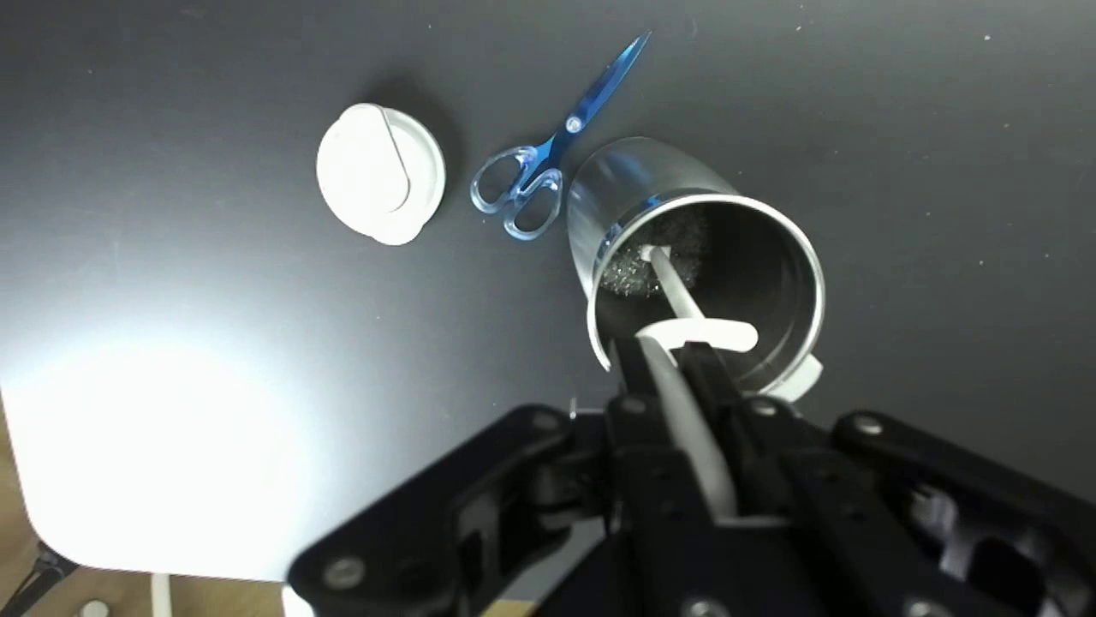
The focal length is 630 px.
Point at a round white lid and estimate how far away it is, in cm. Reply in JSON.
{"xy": [380, 175], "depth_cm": 42.9}
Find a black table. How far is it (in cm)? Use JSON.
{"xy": [480, 335], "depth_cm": 48.3}
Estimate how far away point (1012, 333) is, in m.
0.474
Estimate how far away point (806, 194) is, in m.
0.443
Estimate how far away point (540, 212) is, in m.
0.449
